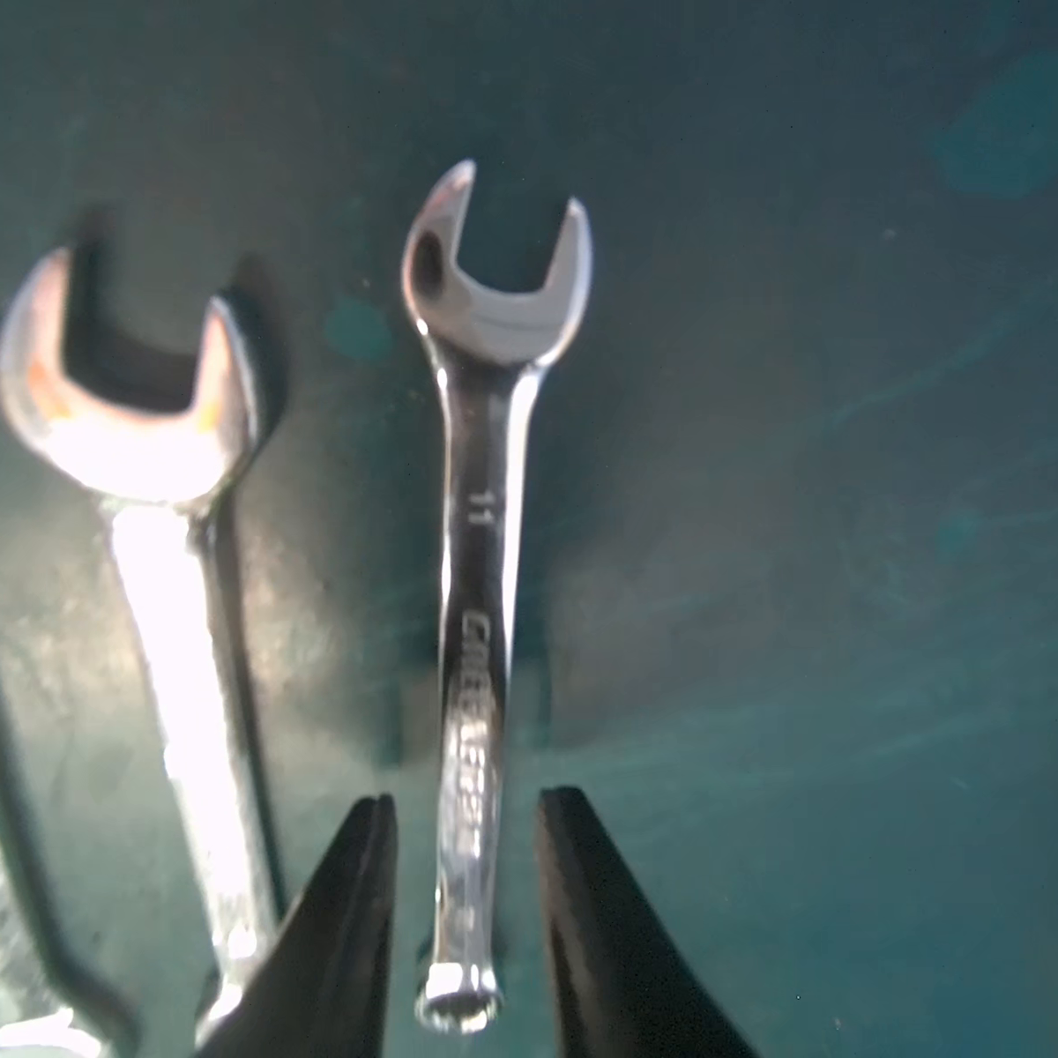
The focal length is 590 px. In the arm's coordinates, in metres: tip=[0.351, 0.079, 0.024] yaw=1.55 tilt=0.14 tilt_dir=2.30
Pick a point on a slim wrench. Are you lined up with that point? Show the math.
Slim wrench: at (493, 336)
Spot straight below the gripper: (475, 828)
Offset right in the picture ≈ 0.000 m
Offset up in the picture ≈ 0.075 m
Picture right, in the arm's axes = (cos(yaw), sin(yaw)) = (cos(1.55), sin(1.55)) = (0.021, 1.000)
Picture up, in the arm's axes = (-sin(yaw), cos(yaw)) = (-1.000, 0.021)
Move = offset right × picture right + offset up × picture up = 0.000 × (0.021, 1.000) + 0.075 × (-1.000, 0.021) = (-0.075, 0.002) m
New position = tip + move = (0.351, 0.079) + (-0.075, 0.002) = (0.276, 0.081) m
Distance to move = √((-0.075)² + 0.002²) = 0.075 m
Lined up (within 0.02 m)? 0.075 ≥ 0.02, so no
